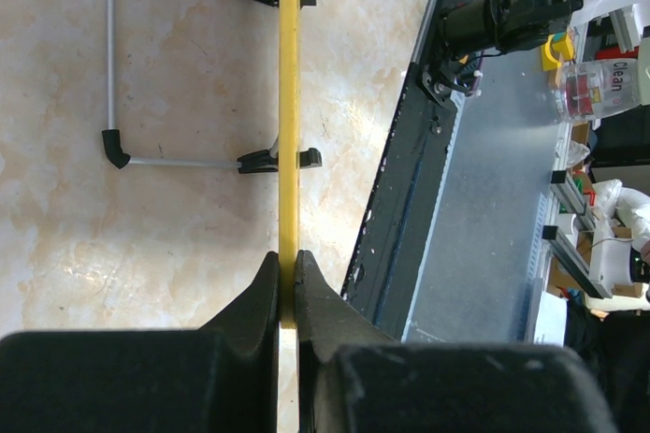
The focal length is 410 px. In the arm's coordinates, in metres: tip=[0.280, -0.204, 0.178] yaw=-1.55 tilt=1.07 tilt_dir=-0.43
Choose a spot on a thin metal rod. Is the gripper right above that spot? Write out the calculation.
Thin metal rod: at (110, 77)
Spot straight below the gripper: (140, 244)
Offset right in the image ≈ -0.024 m
Offset up in the image ≈ 0.110 m
Image right, in the arm's axes = (cos(yaw), sin(yaw)) = (cos(-1.55), sin(-1.55)) = (0.021, -1.000)
Image up, in the arm's axes = (-sin(yaw), cos(yaw)) = (1.000, 0.021)
Move = offset right × image right + offset up × image up = -0.024 × (0.021, -1.000) + 0.110 × (1.000, 0.021) = (0.109, 0.026) m
New position = tip + move = (0.280, -0.204) + (0.109, 0.026) = (0.389, -0.178) m
Distance to move = √(0.109² + 0.026²) = 0.112 m
Lined up (within 0.02 m)? 0.112 ≥ 0.02, so no
